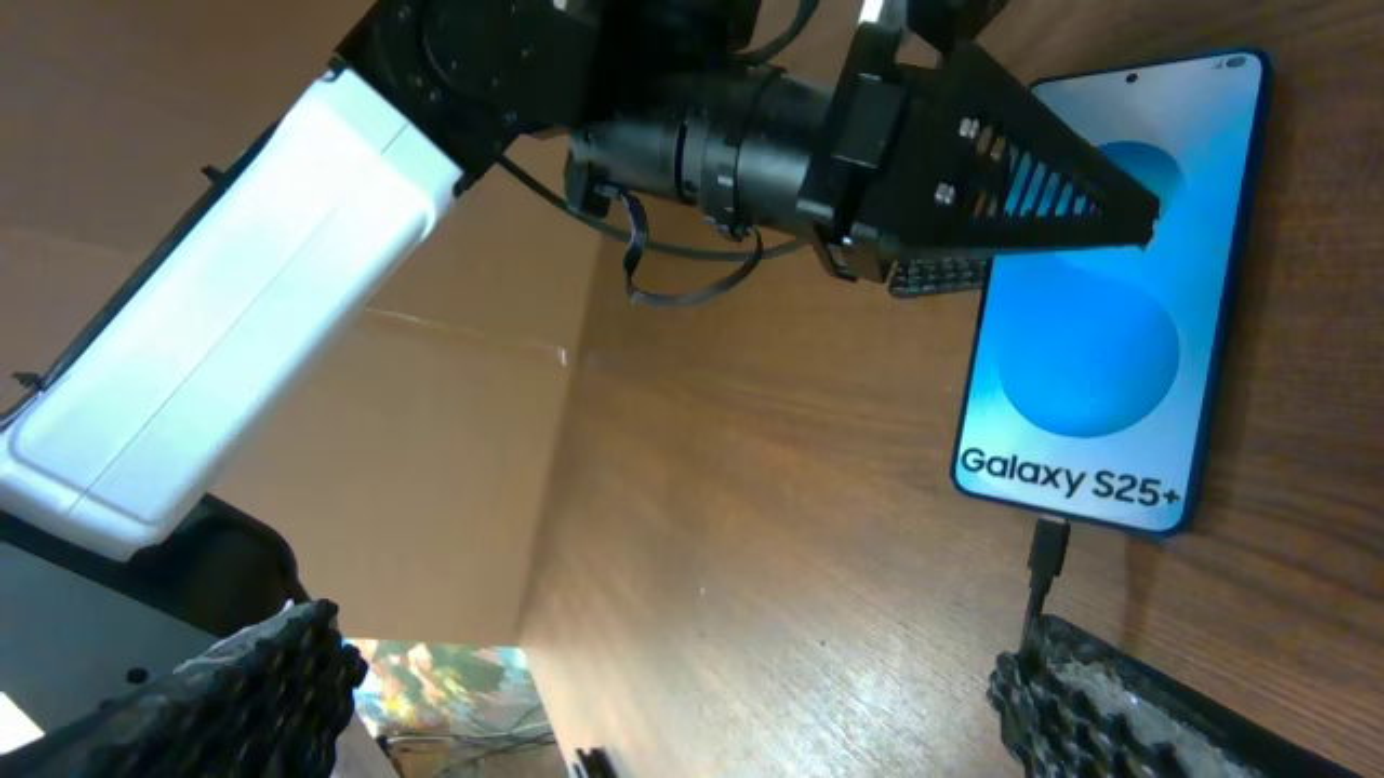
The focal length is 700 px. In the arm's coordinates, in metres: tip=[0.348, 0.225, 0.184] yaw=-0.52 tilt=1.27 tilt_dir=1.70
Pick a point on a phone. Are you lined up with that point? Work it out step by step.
Phone: at (1103, 316)
Where the gripper would land if lowered straight down: (1380, 678)
Offset right in the picture ≈ -0.034 m
Offset up in the picture ≈ 0.119 m
Picture right, in the arm's axes = (cos(yaw), sin(yaw)) = (cos(-0.52), sin(-0.52)) = (0.868, -0.497)
Picture up, in the arm's axes = (-sin(yaw), cos(yaw)) = (0.497, 0.868)
Move = offset right * picture right + offset up * picture up = -0.034 * (0.868, -0.497) + 0.119 * (0.497, 0.868) = (0.030, 0.120) m
Goal = tip + move = (0.348, 0.225) + (0.030, 0.120) = (0.378, 0.345) m
Distance to move = sqrt(0.030^2 + 0.120^2) = 0.124 m
Lined up (within 0.02 m)? 0.124 >= 0.02, so no
